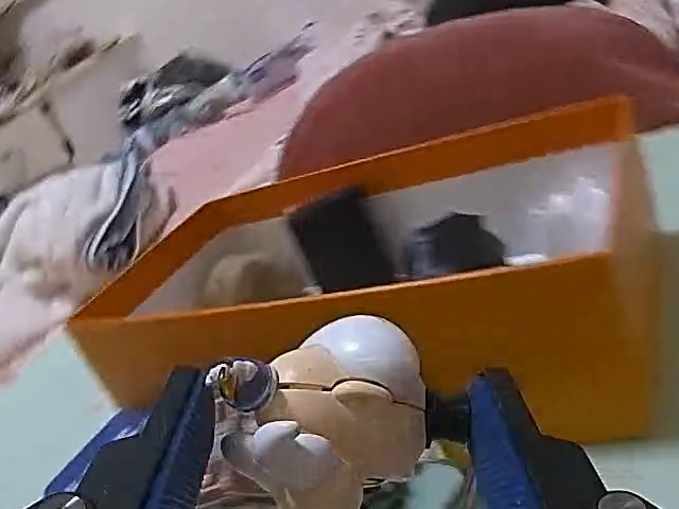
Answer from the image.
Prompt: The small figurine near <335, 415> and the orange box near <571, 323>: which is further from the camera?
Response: orange box

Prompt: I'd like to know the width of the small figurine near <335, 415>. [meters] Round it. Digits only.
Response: 0.04

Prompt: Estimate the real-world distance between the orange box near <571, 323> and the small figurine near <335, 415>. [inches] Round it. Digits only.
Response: 3

